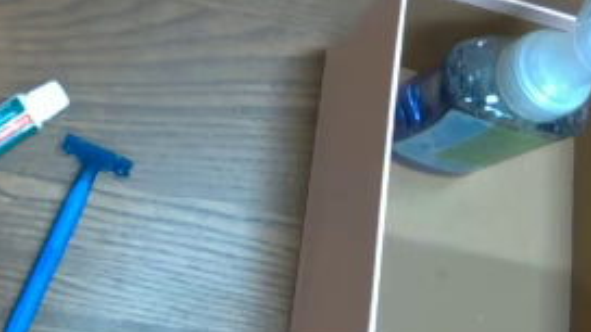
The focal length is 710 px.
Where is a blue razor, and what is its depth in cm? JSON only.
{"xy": [101, 159], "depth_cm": 38.9}
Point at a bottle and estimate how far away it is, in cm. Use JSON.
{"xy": [500, 100], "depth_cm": 34.0}
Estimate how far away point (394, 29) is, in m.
0.349
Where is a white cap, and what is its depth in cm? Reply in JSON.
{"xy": [46, 98], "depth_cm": 38.0}
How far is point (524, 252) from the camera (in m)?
0.446
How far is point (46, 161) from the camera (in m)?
0.393
